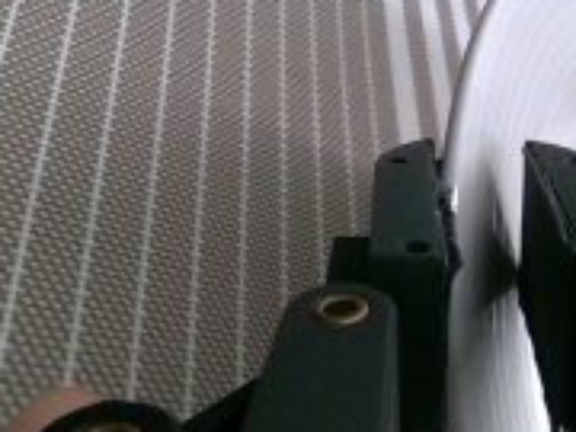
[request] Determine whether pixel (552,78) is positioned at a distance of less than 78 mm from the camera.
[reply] No.
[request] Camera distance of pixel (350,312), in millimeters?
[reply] 74 mm.
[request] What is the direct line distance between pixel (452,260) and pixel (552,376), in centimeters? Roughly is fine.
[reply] 2 cm.
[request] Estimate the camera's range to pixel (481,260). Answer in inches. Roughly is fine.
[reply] 4 in.
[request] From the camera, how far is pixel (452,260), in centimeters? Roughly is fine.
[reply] 8 cm.
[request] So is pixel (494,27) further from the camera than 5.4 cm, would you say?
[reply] Yes.
